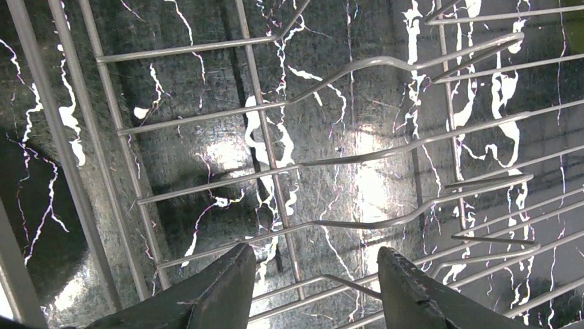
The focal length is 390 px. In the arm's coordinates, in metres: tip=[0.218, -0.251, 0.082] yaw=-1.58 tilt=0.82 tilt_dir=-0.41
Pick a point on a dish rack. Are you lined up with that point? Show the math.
Dish rack: at (445, 70)
Spot straight below the gripper: (266, 225)
Gap right in the picture ~ 0.115 m
Gap up in the picture ~ 0.093 m
Picture right, in the arm's axes = (cos(yaw), sin(yaw)) = (cos(-1.58), sin(-1.58)) = (-0.009, -1.000)
Picture up, in the arm's axes = (-sin(yaw), cos(yaw)) = (1.000, -0.009)
Move = gap right * picture right + gap up * picture up = 0.115 * (-0.009, -1.000) + 0.093 * (1.000, -0.009) = (0.092, -0.116) m
Goal = tip + move = (0.218, -0.251) + (0.092, -0.116) = (0.310, -0.367) m
Length of the move = sqrt(0.092**2 + (-0.116)**2) = 0.148 m
Lined up (within 0.02 m)? 0.148 >= 0.02, so no
